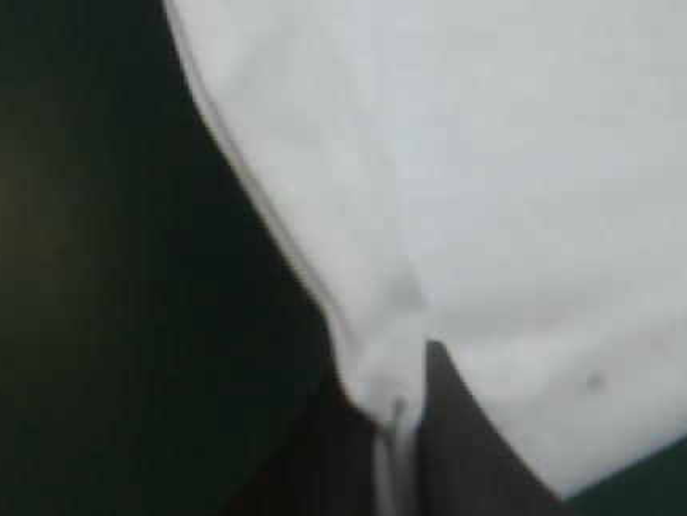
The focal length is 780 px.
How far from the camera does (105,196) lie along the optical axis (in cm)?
18.5

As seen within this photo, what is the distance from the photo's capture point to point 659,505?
0.692ft

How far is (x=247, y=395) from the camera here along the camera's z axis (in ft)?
0.65

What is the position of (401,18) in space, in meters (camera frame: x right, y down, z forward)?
(0.013, -0.055, 0.176)

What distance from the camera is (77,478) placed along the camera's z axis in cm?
20.3

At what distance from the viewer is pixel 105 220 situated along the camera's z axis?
0.19m

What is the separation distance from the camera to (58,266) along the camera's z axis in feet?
0.62

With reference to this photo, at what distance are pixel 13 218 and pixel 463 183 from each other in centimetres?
10.3

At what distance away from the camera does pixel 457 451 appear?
0.09 m

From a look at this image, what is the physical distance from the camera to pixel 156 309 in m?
0.19

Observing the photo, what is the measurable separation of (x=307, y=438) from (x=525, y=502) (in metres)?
0.03

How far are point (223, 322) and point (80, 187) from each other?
46mm

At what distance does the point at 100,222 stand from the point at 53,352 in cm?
3.4

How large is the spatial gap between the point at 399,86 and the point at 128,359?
9.2cm

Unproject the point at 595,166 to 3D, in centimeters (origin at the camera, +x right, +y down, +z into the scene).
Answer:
(5.9, -2.1, 18.1)

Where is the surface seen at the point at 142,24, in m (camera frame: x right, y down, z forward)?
(-0.045, -0.052, 0.175)

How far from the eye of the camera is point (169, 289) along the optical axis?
7.52 inches
